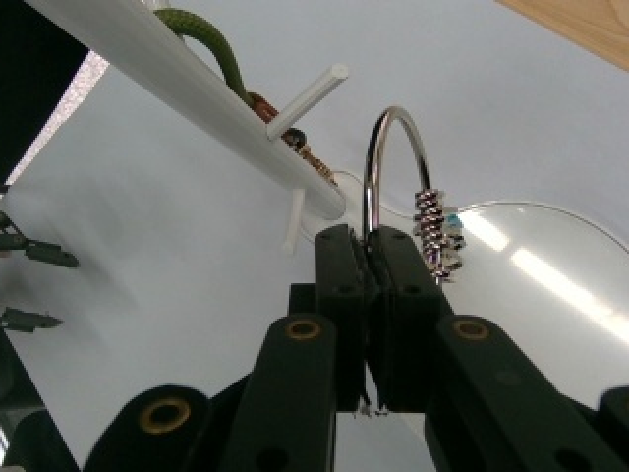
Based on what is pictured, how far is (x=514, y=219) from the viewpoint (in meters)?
0.269

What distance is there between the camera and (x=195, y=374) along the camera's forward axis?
343mm

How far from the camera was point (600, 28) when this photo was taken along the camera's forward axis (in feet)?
0.980

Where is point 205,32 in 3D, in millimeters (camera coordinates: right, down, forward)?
(-38, -71, 148)

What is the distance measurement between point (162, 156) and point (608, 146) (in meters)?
0.352

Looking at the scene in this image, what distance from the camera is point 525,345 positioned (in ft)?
0.830

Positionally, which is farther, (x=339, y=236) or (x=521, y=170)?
(x=521, y=170)

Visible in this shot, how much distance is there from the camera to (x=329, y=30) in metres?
0.356

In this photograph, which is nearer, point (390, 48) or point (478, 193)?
point (478, 193)

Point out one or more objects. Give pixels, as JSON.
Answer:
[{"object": "metal ring", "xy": [390, 162]}]

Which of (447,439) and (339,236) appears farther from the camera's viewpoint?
(339,236)

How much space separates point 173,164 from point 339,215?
17.3 cm

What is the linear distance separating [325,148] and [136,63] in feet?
0.717

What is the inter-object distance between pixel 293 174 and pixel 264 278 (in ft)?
0.421

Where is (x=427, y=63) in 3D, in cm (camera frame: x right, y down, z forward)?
(8.5, -13.0, 32.0)

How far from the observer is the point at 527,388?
0.185ft

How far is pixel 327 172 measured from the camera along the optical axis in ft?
0.919

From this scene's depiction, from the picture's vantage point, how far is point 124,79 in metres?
0.429
